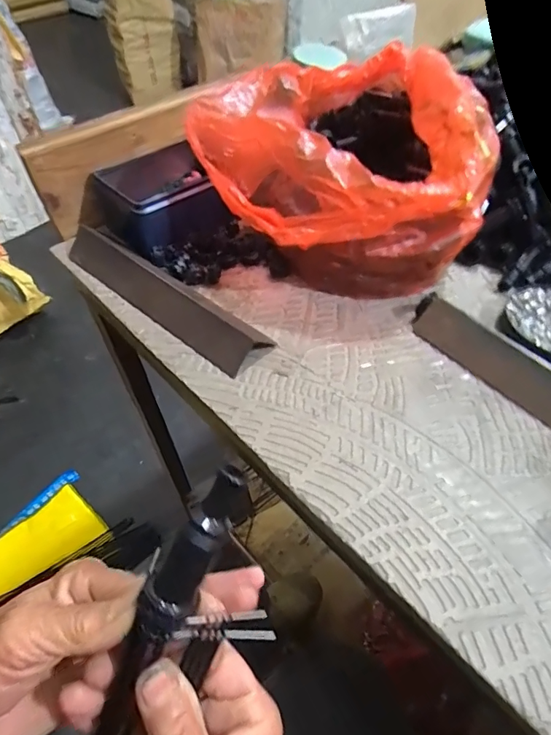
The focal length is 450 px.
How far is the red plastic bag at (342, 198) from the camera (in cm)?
43.9
